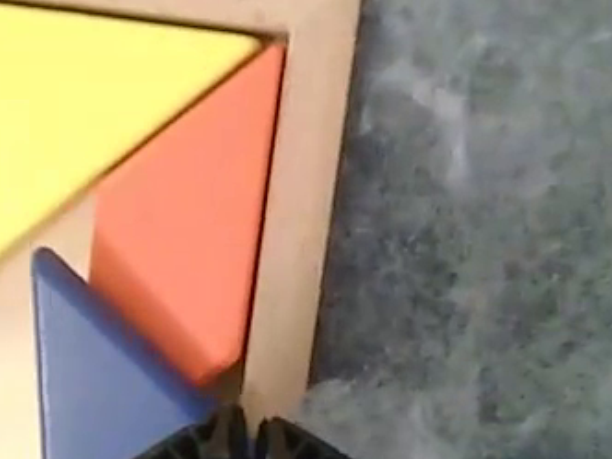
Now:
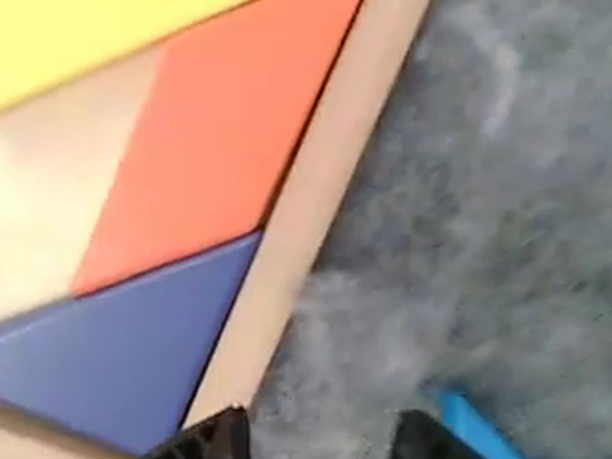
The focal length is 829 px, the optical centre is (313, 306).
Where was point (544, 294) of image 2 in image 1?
[580, 344]
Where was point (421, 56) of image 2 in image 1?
[366, 127]
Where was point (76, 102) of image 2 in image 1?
[25, 270]
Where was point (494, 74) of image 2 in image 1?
[443, 124]
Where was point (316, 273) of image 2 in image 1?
[312, 387]
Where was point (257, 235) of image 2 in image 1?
[238, 359]
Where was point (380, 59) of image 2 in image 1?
[318, 142]
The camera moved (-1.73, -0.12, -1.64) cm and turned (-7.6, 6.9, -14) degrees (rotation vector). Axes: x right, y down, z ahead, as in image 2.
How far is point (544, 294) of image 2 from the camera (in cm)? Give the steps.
Match in image 1: (580, 344)
Lens distortion: small
Without the rotation = (580, 344) rotated by (7.6, -6.9, 14) degrees = (471, 285)
Disparity in x = 471 − 544 = -73 px
Pixels from centre = 471 − 313 = 158 px
Depth = (focal length × move right − pixels from centre × move ahead) / disparity = (829 × (-1.73) − 158 × (-1.64)) / (-73) = (-1434.17 − (-259.12)) / (-73) = -1175.05 / (-73) = 16.1 cm
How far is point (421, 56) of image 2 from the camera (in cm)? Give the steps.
Match in image 1: (366, 127)
Lens distortion: small
Without the rotation = (366, 127) rotated by (7.6, -6.9, 14) degrees = (324, 16)
Disparity in x = 324 − 421 = -97 px
Pixels from centre = 324 − 313 = 11 px
Depth = (focal length × move right − pixels from centre × move ahead) / disparity = (829 × (-1.73) − 11 × (-1.64)) / (-97) = (-1434.17 − (-18.04)) / (-97) = -1416.13 / (-97) = 14.6 cm
